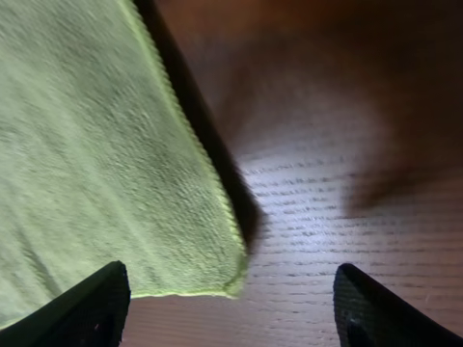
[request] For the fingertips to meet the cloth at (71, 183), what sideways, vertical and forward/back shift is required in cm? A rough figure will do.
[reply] About 7 cm left, 1 cm up and 6 cm forward.
